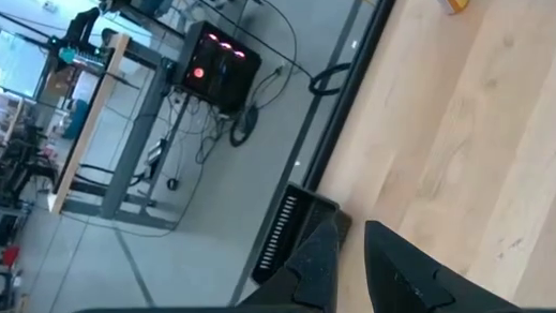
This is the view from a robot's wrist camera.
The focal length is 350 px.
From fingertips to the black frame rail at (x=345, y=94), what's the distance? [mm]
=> 448 mm
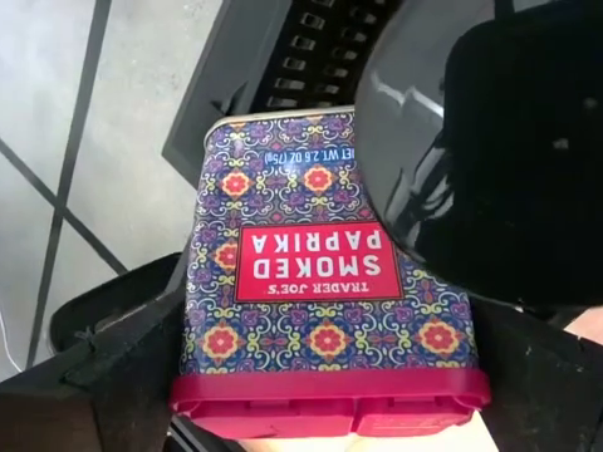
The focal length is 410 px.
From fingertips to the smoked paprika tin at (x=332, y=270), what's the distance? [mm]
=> 21 mm
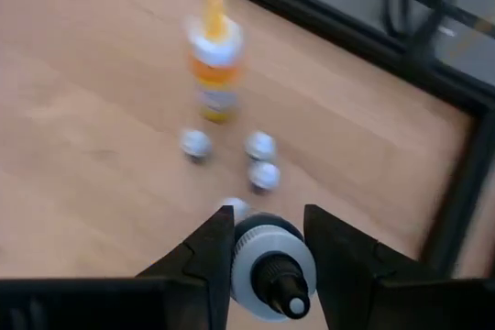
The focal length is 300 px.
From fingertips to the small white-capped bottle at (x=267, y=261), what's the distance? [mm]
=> 26 mm
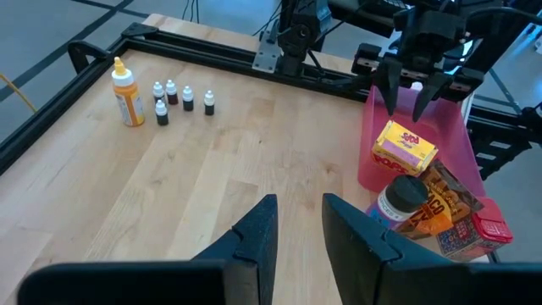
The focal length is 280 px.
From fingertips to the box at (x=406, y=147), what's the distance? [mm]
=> 322 mm
